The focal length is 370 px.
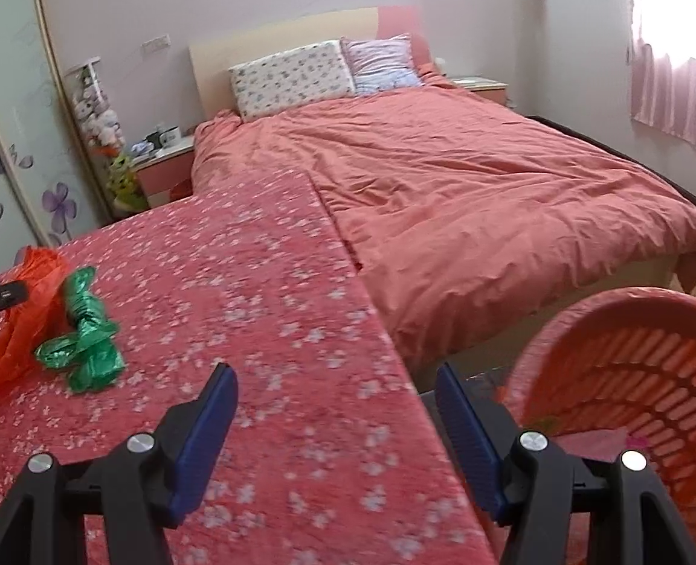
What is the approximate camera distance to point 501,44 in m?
2.271

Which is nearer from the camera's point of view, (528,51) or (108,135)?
(108,135)

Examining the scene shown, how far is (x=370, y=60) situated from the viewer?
6.422 feet

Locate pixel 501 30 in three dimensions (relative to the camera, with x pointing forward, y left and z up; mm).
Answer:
(2197, -1199, 1933)

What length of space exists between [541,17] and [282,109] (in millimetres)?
2265

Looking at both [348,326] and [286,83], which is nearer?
[348,326]

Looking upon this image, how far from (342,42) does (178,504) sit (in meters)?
2.379

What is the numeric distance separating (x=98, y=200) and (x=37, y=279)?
235.1 cm

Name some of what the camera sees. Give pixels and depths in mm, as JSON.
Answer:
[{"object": "pink duvet", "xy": [461, 186], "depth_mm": 913}, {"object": "red bag", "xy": [20, 331], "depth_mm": 219}]

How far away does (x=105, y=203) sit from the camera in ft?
6.975

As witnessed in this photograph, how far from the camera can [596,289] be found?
0.696 m

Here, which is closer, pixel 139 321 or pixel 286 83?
pixel 139 321

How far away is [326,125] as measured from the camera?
5.113ft

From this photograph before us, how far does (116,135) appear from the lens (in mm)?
1827

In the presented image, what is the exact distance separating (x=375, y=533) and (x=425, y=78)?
2402 millimetres

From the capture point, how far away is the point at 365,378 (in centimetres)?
20.1

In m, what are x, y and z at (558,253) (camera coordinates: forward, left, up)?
(0.637, -0.408, 0.055)

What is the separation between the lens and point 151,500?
57 mm
